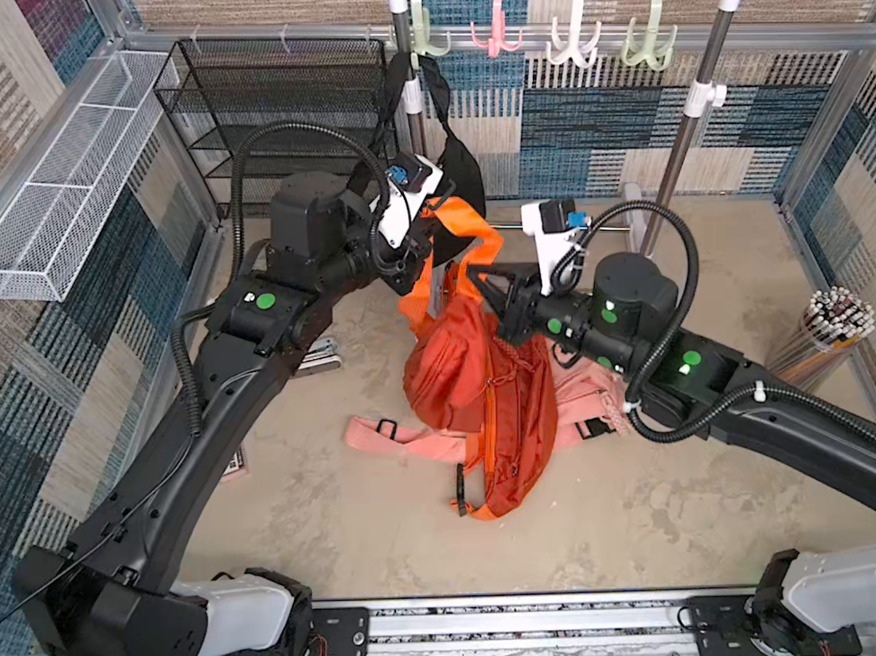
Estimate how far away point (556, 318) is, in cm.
58.9
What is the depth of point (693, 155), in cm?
119.4
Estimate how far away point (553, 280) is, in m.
0.59
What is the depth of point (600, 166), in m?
1.21
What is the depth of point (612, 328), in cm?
53.1
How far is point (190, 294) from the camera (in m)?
1.16
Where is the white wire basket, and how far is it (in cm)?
(116, 101), 90.7 cm
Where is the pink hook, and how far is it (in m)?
(497, 47), 0.760 m
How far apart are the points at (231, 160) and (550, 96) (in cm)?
60.0
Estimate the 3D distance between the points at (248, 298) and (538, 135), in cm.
76.4
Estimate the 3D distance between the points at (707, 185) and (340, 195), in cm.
93.8
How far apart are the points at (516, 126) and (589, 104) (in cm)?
14.1
